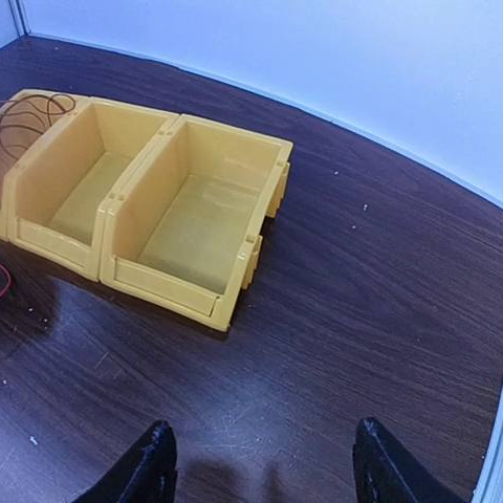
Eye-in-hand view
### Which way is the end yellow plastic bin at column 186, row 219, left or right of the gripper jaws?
left

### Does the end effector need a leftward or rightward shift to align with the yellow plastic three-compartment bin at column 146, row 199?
left

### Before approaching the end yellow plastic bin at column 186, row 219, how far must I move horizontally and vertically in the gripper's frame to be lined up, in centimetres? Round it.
left: 8 / down: 3

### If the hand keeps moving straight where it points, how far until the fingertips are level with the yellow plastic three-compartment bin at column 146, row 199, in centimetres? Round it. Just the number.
24

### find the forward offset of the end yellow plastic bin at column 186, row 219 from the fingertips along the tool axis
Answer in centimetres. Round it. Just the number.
28

